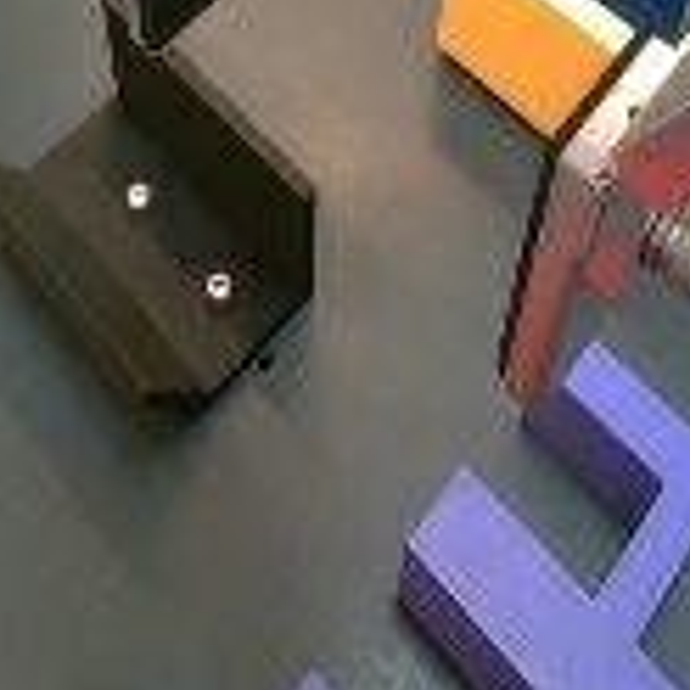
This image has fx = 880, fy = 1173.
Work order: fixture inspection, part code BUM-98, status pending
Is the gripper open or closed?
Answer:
I can't tell from this photo, because too little of the gripper can be seen.
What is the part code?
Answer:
The part code is BUM-98.
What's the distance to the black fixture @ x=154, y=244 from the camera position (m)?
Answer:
0.36 m
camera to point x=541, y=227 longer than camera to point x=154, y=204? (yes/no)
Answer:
no
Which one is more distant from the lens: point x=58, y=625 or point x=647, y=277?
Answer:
point x=647, y=277
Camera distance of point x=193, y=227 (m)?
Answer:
0.36 m
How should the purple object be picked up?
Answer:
Grip one of its thick arms on opposite flat sides and lift it straight up, keeping clear of the metal device beside it.
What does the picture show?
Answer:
A black angled bracket with two shiny screws, a purple block-like shape, an orange piece and part of a metal device sit on or above a dark grey surface.
